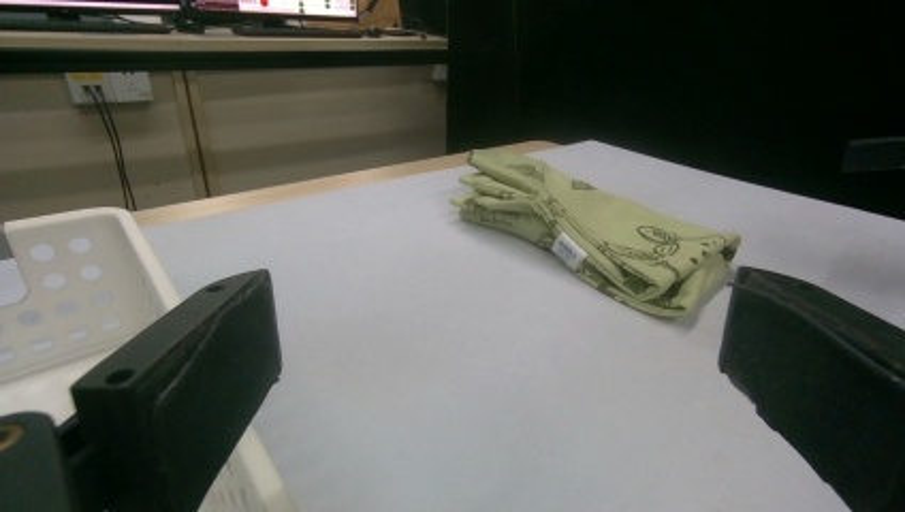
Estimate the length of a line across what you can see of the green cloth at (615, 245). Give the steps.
Real span ≈ 20.8 cm
Opposite edges: (474, 192), (722, 285)
Span in the image = sqrt((722 - 474)^2 + (285 - 192)^2) = 265 px
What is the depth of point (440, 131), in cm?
192.9
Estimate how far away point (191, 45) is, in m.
1.209
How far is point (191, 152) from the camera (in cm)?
137.3
